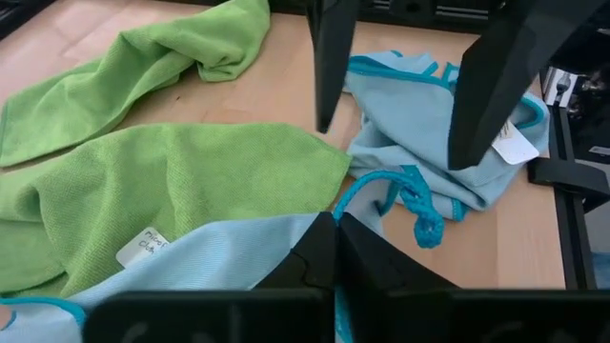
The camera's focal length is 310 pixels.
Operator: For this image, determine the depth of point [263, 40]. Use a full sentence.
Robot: The distance between the lens and point [263, 40] is 16.1in.
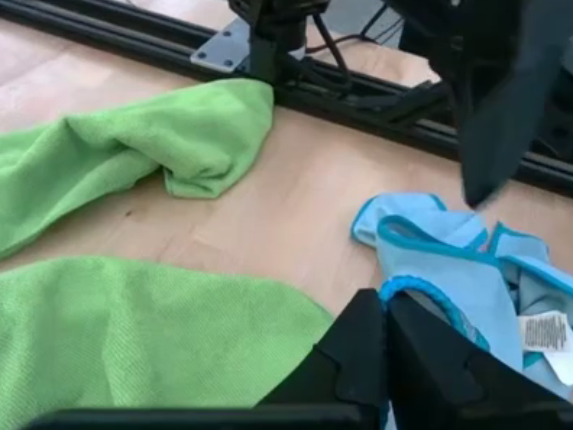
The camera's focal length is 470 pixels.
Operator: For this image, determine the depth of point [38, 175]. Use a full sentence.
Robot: The distance between the lens and point [38, 175] is 14.4in.
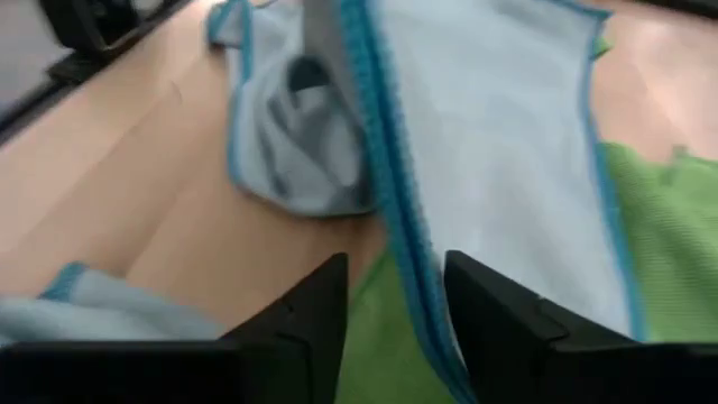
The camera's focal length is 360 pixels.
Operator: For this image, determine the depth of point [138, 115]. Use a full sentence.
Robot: The distance between the lens and point [138, 115] is 8.1in.
